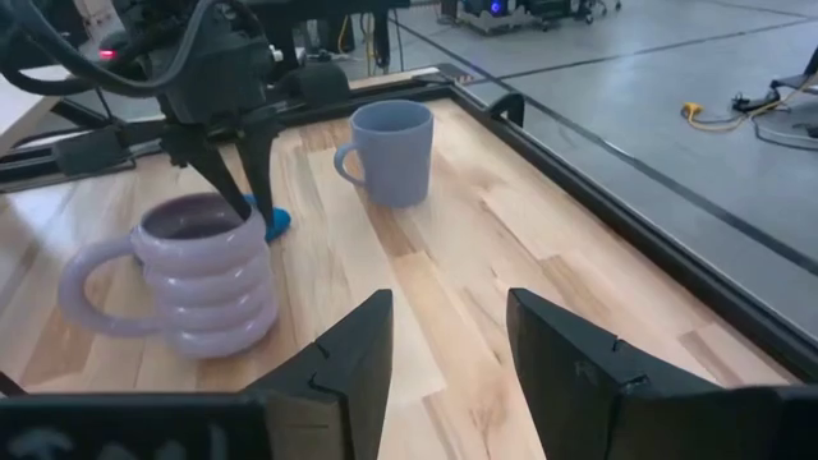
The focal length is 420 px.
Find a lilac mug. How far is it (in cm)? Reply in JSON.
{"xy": [192, 276], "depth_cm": 27.4}
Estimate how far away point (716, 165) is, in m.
2.185
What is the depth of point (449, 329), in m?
0.339
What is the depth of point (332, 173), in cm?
55.2
